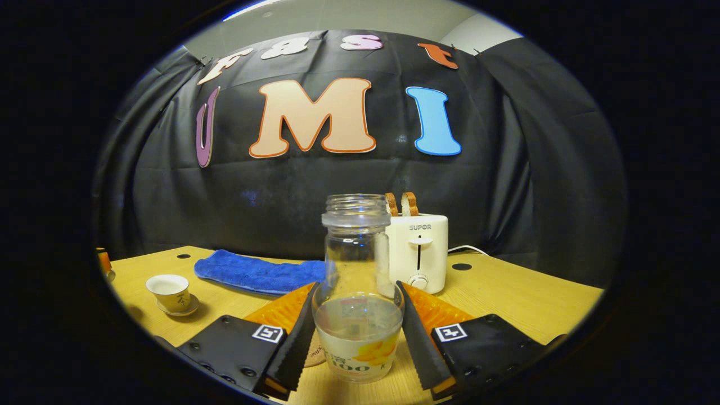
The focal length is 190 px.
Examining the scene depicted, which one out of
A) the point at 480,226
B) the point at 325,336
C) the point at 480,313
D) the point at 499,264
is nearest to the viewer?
the point at 325,336

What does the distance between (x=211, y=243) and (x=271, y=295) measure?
0.442m

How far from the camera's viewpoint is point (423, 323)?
0.250 ft

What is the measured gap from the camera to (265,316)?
0.076 metres

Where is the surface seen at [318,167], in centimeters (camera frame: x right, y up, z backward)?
(-12.4, 13.0, -49.3)

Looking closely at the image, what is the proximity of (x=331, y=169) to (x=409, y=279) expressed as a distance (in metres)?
0.381

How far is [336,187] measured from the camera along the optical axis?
50.2cm

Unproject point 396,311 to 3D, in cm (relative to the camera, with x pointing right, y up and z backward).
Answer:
(2.2, -7.3, -9.2)

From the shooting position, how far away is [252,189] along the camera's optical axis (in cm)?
47.8

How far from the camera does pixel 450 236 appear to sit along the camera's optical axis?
21.16 inches

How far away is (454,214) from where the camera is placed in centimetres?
52.6

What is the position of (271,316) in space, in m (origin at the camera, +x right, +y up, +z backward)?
(-0.053, -0.073, -0.077)

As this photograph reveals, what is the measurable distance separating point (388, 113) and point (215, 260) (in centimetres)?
70.7

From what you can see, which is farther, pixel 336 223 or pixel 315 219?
pixel 315 219

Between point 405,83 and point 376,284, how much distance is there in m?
0.709

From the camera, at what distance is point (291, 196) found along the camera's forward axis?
49.6 cm

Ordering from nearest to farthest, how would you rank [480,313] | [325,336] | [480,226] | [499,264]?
[325,336]
[480,313]
[499,264]
[480,226]

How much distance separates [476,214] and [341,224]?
0.603 metres

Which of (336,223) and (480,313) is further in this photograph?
(480,313)

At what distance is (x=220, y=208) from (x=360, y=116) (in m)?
0.564

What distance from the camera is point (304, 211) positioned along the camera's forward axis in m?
0.505

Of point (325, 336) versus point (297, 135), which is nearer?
point (325, 336)

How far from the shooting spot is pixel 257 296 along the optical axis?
11.00 inches
